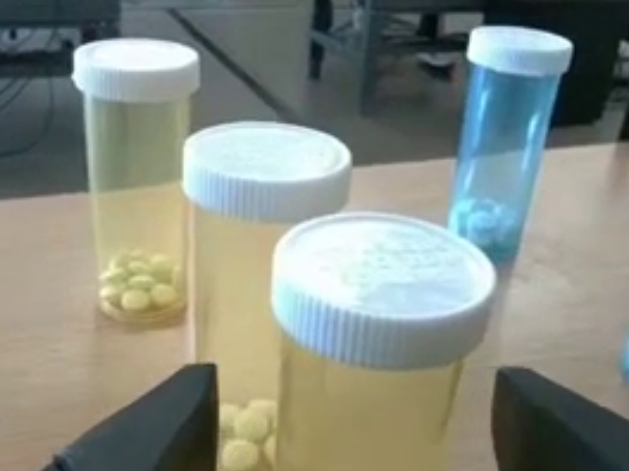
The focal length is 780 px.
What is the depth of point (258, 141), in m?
0.124
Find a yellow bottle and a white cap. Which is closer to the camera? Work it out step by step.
Yellow bottle: at (265, 170), depth ≈ 11.5 cm
White cap: at (382, 279), depth ≈ 8.9 cm
Comparison: 8.9 < 11.5
Answer: white cap
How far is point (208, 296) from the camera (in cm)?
12.7
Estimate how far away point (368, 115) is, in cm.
348.3
